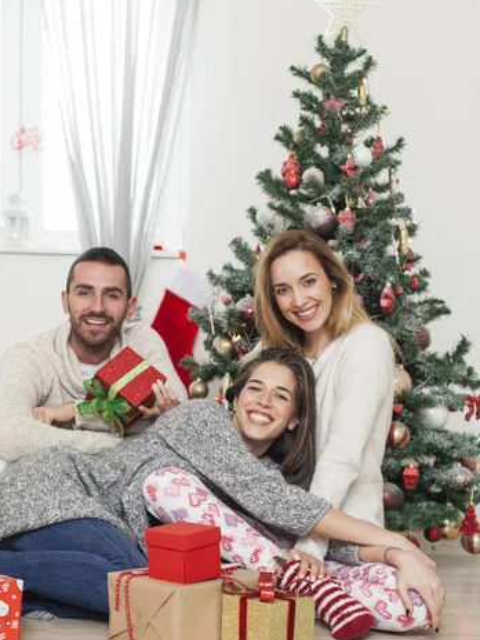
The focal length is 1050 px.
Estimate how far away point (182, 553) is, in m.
2.17
